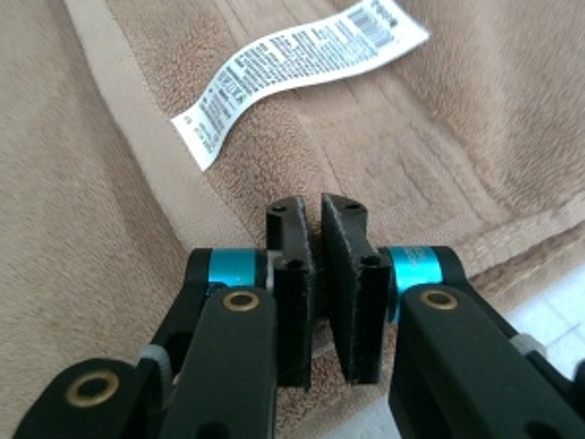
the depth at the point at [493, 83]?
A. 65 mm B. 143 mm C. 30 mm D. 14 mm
B

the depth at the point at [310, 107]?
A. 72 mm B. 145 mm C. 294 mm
B

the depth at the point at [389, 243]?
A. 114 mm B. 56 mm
A

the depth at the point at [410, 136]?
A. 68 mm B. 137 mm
B

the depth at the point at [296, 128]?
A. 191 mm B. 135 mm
B

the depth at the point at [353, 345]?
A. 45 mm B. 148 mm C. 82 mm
C

